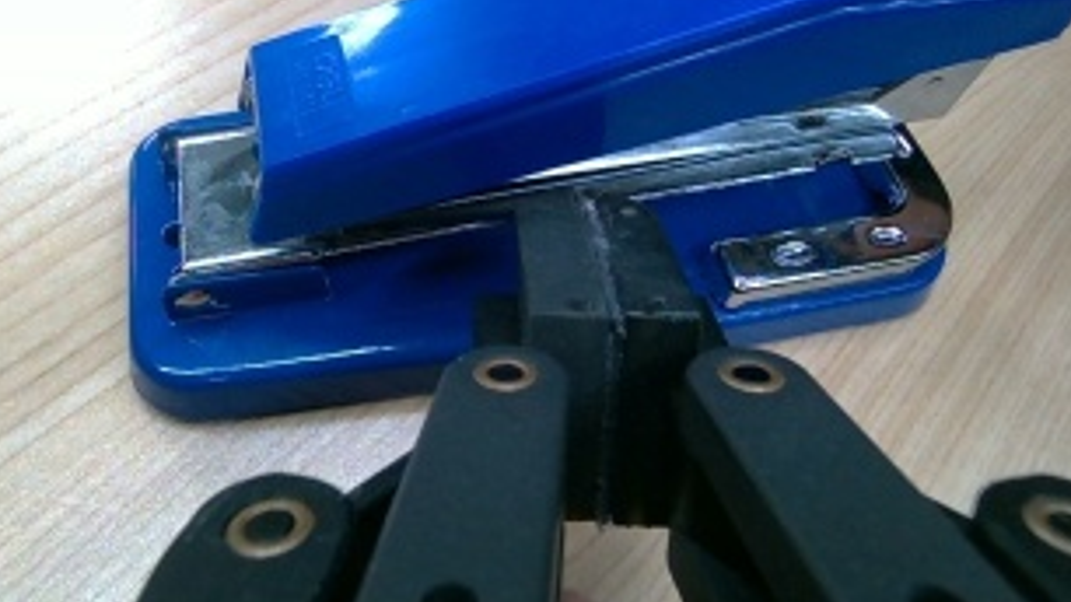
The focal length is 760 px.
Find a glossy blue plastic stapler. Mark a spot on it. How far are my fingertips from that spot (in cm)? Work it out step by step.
Where the fingertips would meet: pixel (572, 258), depth ~ 11.2 cm
Glossy blue plastic stapler: pixel (691, 64), depth ~ 9.0 cm
Forward = object depth - fingertip depth = 9.0 - 11.2 = -2.2 cm
Right of the fingertips ~ 1.2 cm
Down from the fingertips ~ -2.3 cm
Distance = sqrt(forward**2 + right**2 + down**2) = sqrt((-2.2)**2 + 1.2**2 + (-2.3)**2) = 3.4 cm
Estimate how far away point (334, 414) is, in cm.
11.0
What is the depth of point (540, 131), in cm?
9.1
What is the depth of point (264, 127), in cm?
9.4
